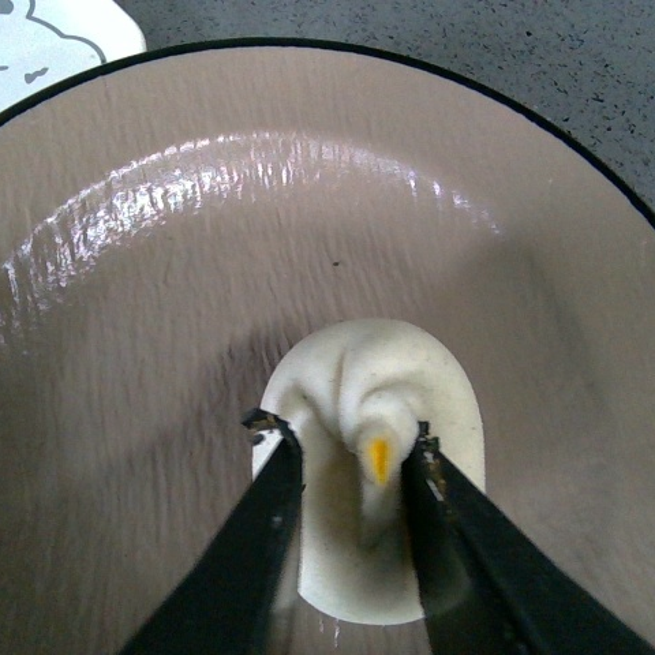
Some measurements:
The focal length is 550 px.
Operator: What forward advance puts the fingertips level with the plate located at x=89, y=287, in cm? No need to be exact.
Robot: 6cm
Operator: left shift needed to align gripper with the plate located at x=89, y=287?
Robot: Yes
